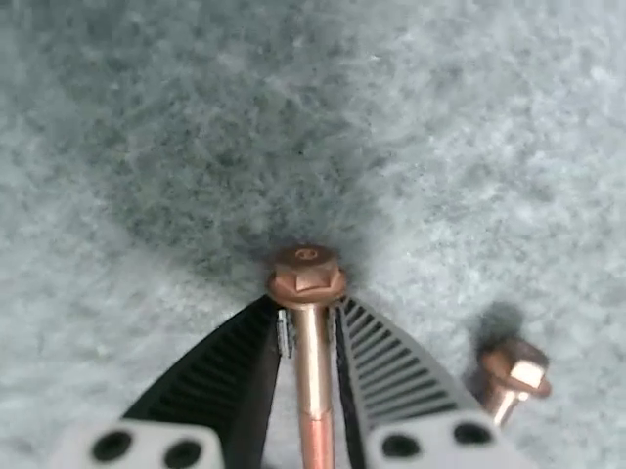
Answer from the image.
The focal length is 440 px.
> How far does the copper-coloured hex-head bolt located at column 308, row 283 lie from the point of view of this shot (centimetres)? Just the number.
10.5
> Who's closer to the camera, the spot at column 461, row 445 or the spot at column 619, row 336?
spot at column 461, row 445
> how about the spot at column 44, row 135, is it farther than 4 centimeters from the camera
Yes
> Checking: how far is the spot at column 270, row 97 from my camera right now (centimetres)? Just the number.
11.2
